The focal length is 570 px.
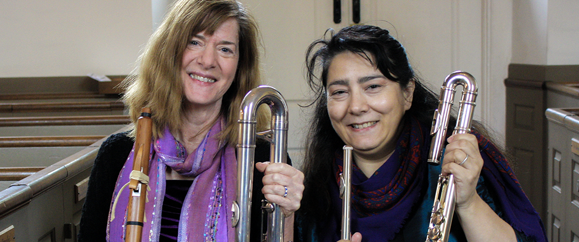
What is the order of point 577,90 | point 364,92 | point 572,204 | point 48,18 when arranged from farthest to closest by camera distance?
1. point 48,18
2. point 577,90
3. point 572,204
4. point 364,92

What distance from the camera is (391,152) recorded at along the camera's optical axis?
1492 mm

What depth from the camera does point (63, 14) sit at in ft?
12.4

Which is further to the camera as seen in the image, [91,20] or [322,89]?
[91,20]

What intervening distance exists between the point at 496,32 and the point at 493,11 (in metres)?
0.16

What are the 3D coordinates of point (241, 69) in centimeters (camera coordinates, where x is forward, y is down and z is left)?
(158, -14, 13)

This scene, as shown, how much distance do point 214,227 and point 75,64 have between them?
8.95ft

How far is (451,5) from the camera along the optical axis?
169 inches

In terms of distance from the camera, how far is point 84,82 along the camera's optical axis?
12.5 feet

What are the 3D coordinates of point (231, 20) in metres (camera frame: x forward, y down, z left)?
(1.49, -0.26, 0.15)

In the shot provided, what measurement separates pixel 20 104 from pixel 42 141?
115 cm

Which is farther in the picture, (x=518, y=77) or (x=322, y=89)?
(x=518, y=77)

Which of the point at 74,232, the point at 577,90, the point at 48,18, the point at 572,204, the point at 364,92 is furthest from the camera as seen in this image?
the point at 48,18

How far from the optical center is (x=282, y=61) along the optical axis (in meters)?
4.41

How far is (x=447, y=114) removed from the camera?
113 centimetres

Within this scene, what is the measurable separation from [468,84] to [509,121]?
326 cm

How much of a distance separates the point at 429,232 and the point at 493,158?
1.13 ft

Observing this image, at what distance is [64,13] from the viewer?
12.4 feet

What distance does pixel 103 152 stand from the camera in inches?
60.0

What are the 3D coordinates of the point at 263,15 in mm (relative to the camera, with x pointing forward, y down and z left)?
(4361, -815, 197)

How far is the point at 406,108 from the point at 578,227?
1.36 metres

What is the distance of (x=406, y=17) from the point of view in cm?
431

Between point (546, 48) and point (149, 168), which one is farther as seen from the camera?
point (546, 48)
